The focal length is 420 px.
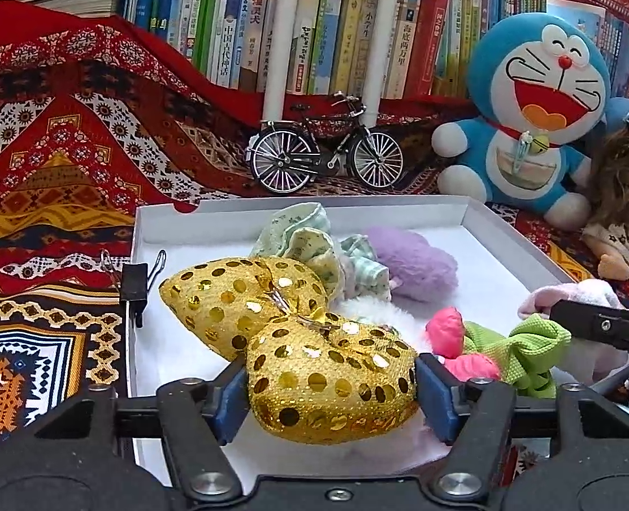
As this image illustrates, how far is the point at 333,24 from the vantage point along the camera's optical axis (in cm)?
44.5

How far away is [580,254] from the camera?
1.324 ft

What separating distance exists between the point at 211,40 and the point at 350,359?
1.247 feet

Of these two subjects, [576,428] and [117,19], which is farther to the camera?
[117,19]

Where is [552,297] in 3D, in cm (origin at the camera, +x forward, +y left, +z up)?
(22.8, -14.5, -2.5)

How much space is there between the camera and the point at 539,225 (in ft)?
1.50

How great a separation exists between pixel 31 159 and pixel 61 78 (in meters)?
0.08

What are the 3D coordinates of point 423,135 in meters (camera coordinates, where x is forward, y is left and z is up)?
(0.480, -0.128, 0.144)

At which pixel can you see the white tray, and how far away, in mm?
(511, 241), 342 mm

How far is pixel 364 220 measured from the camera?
0.36 metres

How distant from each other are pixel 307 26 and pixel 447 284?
32.4 cm

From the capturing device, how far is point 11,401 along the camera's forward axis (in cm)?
17.0

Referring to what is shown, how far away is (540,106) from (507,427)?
0.41 metres

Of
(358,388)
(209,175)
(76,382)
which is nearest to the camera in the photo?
(358,388)

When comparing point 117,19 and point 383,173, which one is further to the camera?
point 383,173

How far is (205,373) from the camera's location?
214mm

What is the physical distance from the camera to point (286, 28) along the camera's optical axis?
37.8 centimetres

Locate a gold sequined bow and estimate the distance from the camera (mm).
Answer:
(324, 384), 123 mm

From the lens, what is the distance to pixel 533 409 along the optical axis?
88 millimetres
